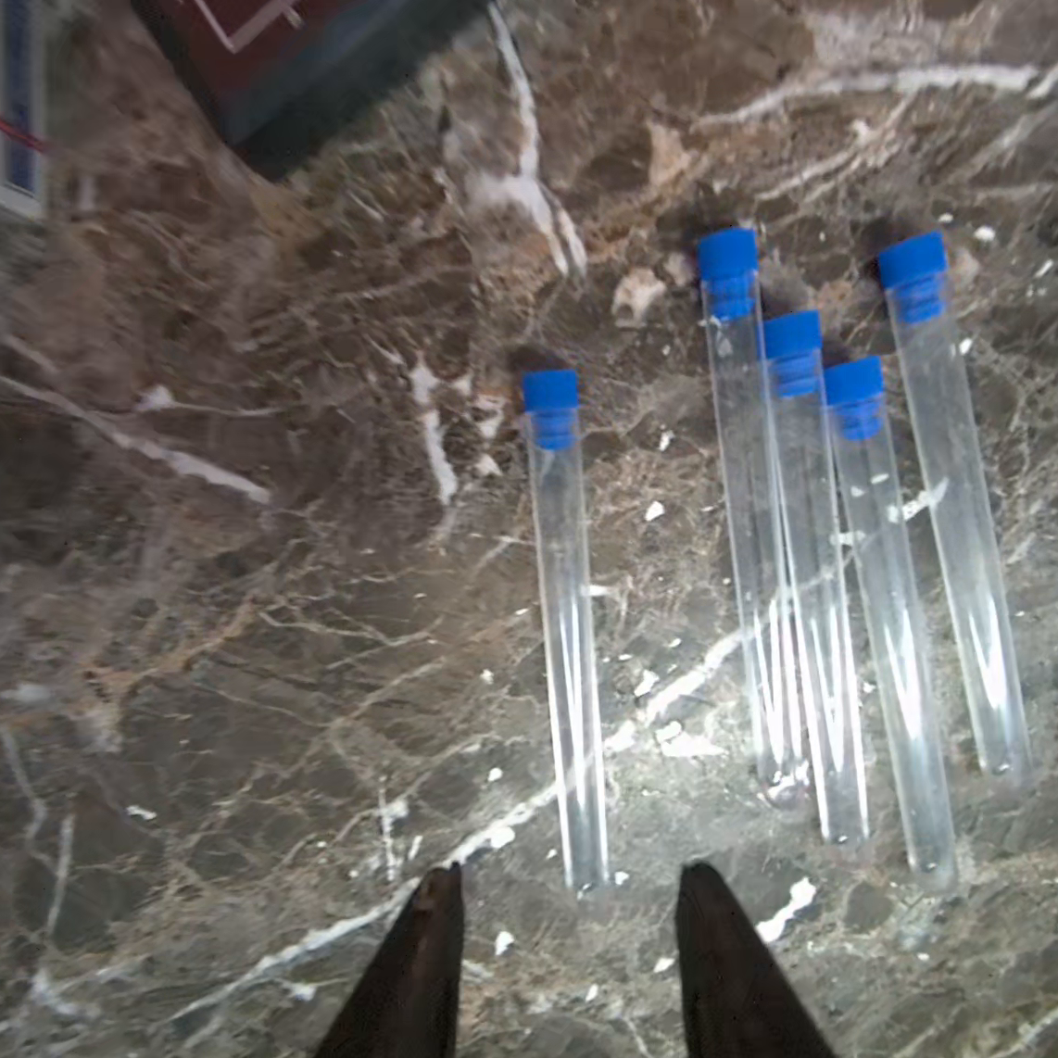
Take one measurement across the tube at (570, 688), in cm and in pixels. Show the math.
True span ~ 15.6 cm
Opposite edges: (549, 371), (584, 891)
Apparent span = sqrt((584 - 549)**2 + (891 - 371)**2) = 521 px
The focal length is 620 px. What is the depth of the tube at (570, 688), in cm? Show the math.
Distance = focal length * true span / apparent span = 620 * 15.6 / 521 = 18.6 cm
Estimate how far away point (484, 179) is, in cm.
17.6
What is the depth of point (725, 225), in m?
0.177
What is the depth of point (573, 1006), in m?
0.212
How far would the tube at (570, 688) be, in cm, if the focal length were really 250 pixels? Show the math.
Distance = focal length * true span / apparent span = 250 * 15.6 / 521 = 7.5 cm
